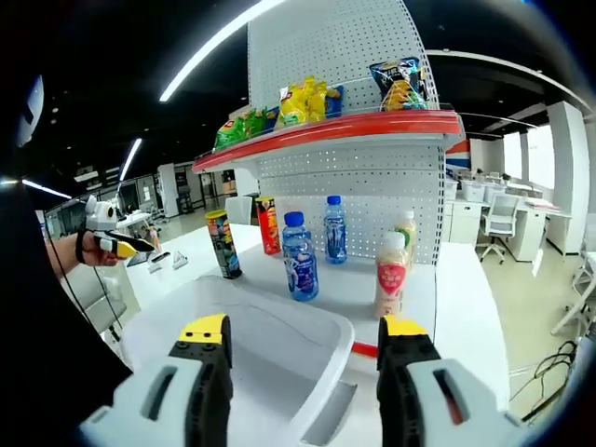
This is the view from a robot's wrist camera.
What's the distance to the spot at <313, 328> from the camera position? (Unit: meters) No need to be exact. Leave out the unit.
0.32
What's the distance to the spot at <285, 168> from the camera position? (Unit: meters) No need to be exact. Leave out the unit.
0.71
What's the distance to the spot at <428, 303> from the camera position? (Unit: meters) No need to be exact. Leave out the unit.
0.36
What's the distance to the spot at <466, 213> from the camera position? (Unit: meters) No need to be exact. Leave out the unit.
1.74
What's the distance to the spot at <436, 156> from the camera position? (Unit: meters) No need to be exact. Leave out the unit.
0.43
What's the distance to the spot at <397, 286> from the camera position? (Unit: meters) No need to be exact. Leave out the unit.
0.31
